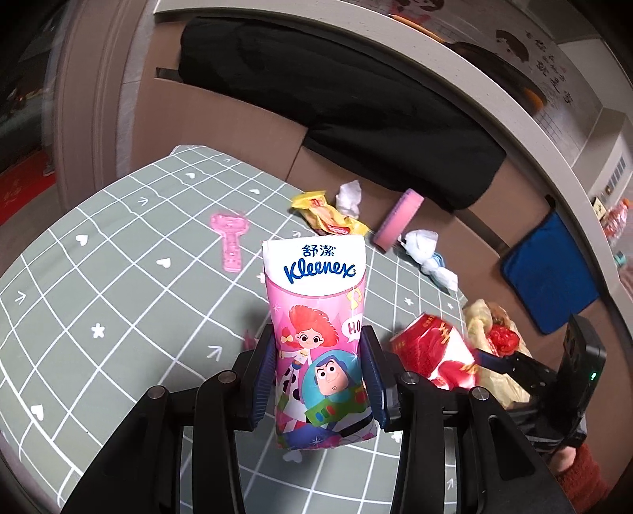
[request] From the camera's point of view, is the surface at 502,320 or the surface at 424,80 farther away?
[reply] the surface at 502,320
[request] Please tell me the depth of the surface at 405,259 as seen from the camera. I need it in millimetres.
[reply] 411 millimeters
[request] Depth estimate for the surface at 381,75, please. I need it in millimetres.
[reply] 268 millimeters
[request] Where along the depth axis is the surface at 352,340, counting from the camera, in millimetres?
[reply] 104 millimeters
